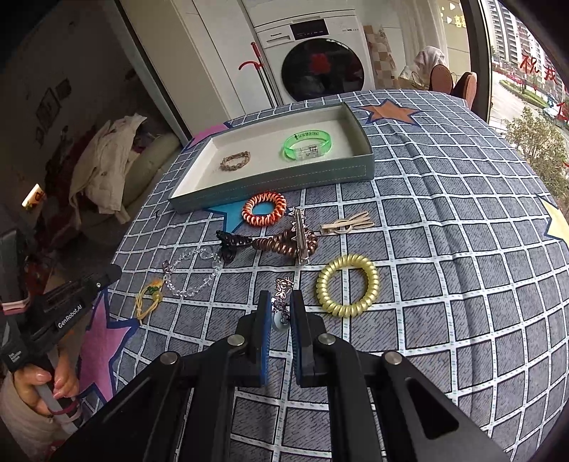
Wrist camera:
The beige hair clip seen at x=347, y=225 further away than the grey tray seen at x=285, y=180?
No
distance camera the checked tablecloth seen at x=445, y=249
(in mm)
158 millimetres
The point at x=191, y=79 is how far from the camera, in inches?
32.1 inches
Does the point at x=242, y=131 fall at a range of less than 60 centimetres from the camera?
Yes
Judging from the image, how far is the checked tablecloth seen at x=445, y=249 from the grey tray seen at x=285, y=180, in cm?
19.1 centimetres
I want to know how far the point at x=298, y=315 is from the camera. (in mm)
89 millimetres
